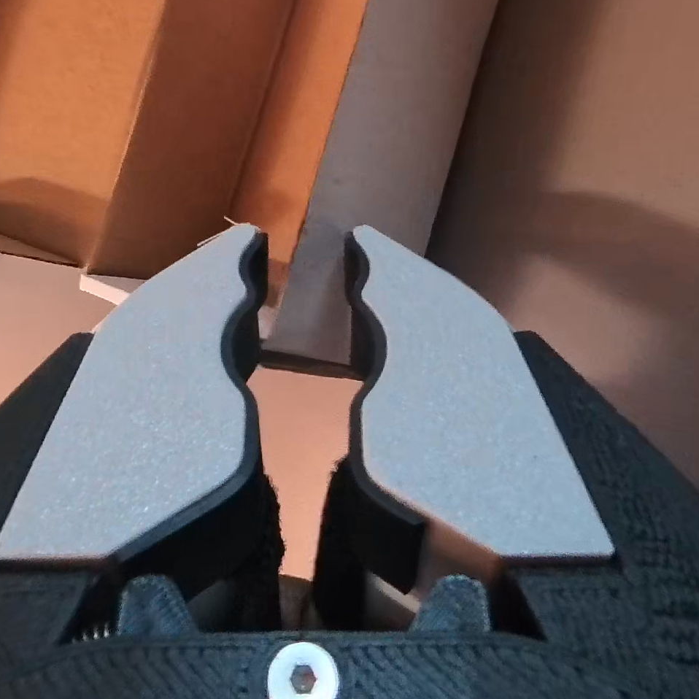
Give me the depth of the spot at pixel (17, 602). Report lengths in inches. Format: JSON

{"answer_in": 2.4}

Which would the camera see as farther away: the spot at pixel (178, 458) or the open mailer box @ (63, 47)? Format: JSON

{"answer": "open mailer box @ (63, 47)"}

Camera distance of the spot at pixel (671, 266)? Report lengths in inches. Format: JSON

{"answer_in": 5.4}

